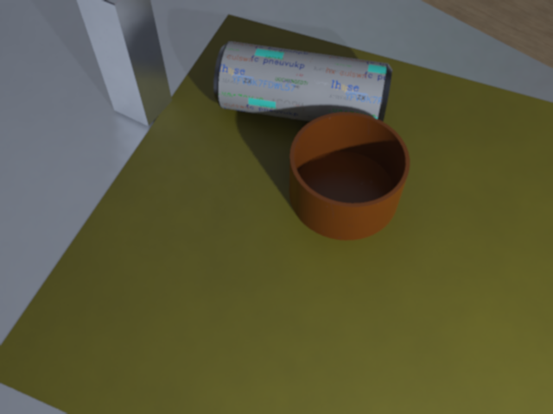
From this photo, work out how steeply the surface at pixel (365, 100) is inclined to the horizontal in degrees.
about 52 degrees
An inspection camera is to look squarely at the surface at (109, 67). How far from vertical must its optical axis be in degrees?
about 90 degrees
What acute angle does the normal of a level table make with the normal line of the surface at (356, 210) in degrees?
about 89 degrees
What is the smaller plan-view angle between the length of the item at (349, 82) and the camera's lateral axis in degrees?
about 12 degrees
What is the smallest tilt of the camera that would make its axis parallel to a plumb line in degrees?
about 33 degrees
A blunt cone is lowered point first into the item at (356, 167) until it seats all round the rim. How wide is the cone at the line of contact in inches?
about 3 in
